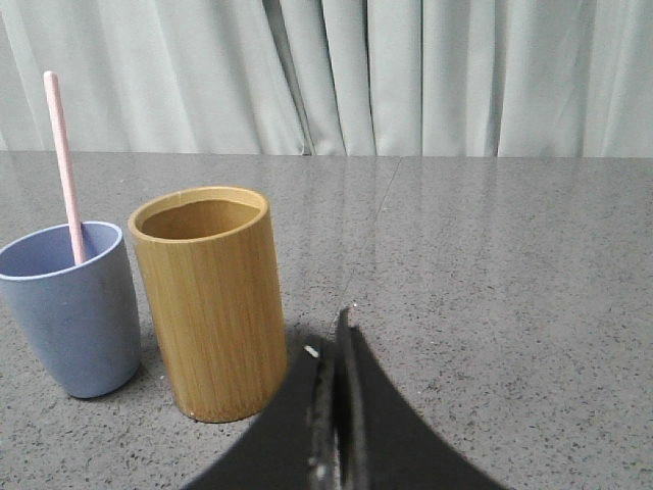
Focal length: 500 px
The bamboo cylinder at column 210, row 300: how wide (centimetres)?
8 centimetres
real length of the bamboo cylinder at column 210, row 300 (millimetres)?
151 millimetres
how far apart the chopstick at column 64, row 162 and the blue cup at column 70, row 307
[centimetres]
11 centimetres
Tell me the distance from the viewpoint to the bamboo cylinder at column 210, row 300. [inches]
11 inches
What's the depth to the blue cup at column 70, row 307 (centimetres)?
31 centimetres
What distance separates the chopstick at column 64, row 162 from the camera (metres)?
0.35 metres
